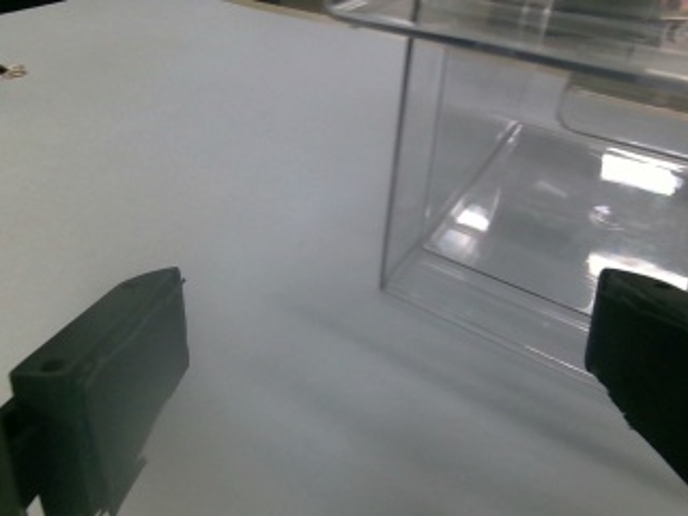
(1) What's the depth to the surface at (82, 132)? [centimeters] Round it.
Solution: 30 centimeters
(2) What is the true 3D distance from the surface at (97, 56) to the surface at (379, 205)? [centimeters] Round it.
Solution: 32 centimeters
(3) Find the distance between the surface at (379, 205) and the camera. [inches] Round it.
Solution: 10 inches
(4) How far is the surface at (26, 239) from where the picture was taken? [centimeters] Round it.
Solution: 22 centimeters
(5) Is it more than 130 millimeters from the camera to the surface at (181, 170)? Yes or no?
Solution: yes
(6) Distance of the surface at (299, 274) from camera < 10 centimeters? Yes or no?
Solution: no
